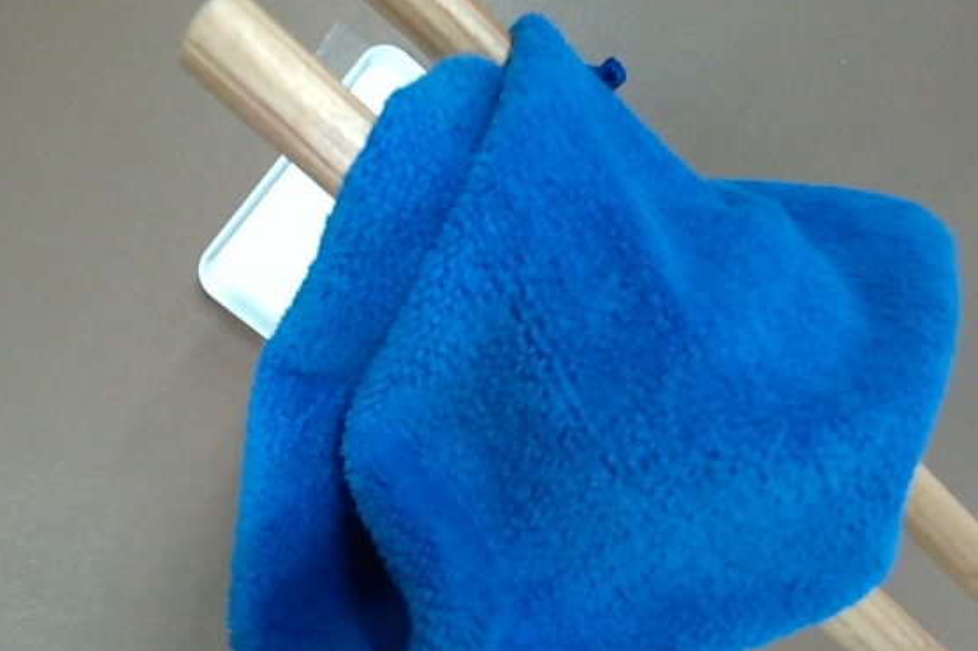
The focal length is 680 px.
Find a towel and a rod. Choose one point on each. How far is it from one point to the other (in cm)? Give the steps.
Towel: at (591, 419), depth ≈ 10.7 cm
Rod: at (259, 85), depth ≈ 10.4 cm
Offset in the image plane ≈ 7.3 cm
Depth offset = 10.7 − 10.4 = 0.3 cm
Distance = √(offset in the image plane² + depth offset²) = √(7.3² + 0.3²) = 7.3 cm
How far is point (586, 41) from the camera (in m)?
0.248
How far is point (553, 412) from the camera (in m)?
0.106
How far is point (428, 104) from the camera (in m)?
0.107
